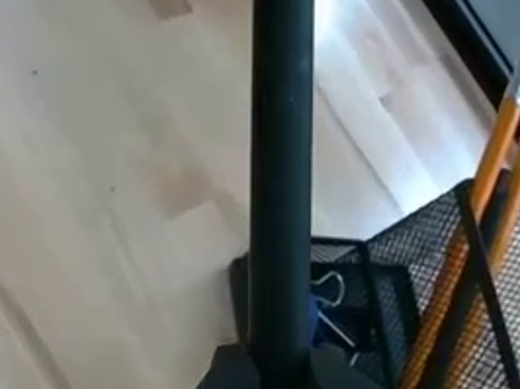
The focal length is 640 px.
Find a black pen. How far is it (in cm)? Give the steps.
Location: (282, 366)
Opposite edges: (251, 189), (311, 189)
Apparent size = 311 − 251 = 60 px
Actual size ≈ 1.0 cm
Distance = focal length × actual size ÷ apparent size = 640 × 1.0 ÷ 60 = 10.7 cm
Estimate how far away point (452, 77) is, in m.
0.442
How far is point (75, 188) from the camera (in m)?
0.284
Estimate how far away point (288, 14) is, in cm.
10.3
